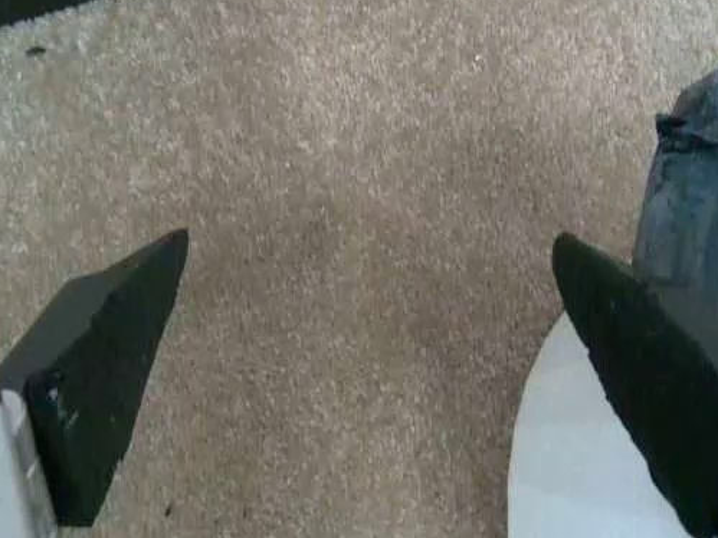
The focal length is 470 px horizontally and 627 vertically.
Please report the distance between the lens and the surface at (x=625, y=176).
Answer:
0.284 m
What's the distance to the surface at (x=248, y=351) from the camera position?
Answer:
0.233 m
I'm wondering how far the surface at (x=268, y=199) is from the surface at (x=304, y=272).
Answer:
0.036 m
